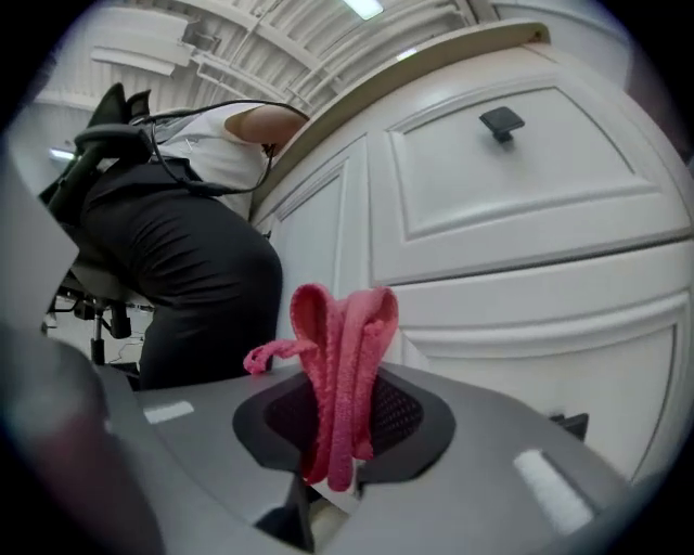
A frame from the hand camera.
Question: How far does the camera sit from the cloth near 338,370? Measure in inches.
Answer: 3.0 in, roughly.

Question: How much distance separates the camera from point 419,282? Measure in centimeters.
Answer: That's 11.4 cm.

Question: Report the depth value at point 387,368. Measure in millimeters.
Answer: 82 mm from the camera.

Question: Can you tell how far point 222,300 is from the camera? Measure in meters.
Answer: 0.166 m from the camera.

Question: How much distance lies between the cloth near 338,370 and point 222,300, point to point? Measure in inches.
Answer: Approximately 6.7 in.

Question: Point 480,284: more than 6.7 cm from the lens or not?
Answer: Yes

